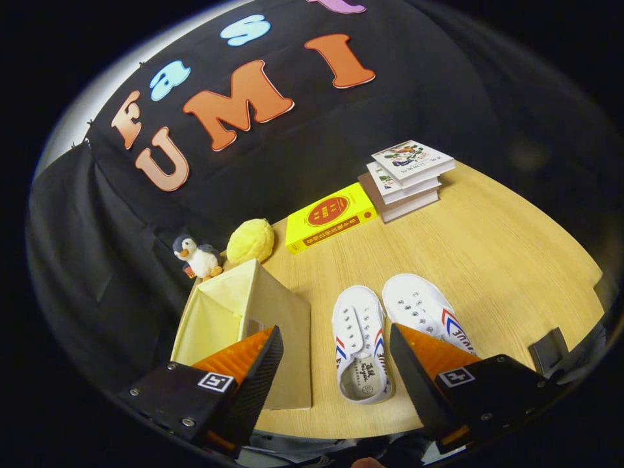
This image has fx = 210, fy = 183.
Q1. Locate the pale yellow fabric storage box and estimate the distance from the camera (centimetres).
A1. (247, 318), 24.3 centimetres

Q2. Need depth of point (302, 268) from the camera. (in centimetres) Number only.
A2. 52.5

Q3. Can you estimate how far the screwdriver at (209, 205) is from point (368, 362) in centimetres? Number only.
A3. not in frame

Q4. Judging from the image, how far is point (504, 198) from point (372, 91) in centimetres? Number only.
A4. 58.0

